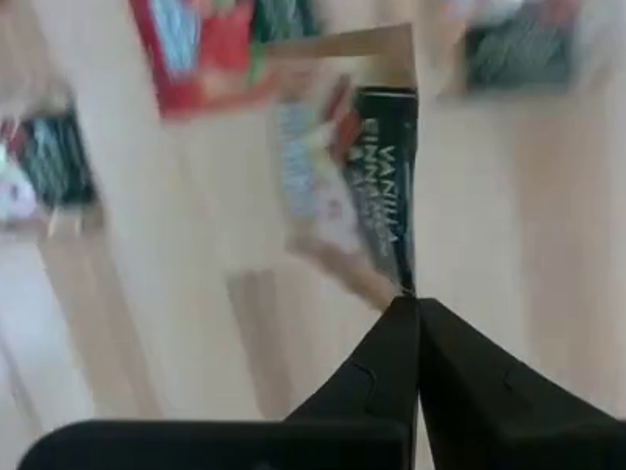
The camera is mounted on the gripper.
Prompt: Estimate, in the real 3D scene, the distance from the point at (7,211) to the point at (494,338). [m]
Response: Best guess: 0.229 m.

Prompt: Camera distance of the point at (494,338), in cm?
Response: About 21.6 cm.

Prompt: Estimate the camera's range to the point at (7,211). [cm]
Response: The point at (7,211) sits about 24.9 cm away.

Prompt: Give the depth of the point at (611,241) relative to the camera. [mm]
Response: Its depth is about 193 mm.

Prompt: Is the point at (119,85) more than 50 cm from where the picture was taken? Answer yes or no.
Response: No.

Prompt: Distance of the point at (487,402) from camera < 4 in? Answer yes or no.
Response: Yes.

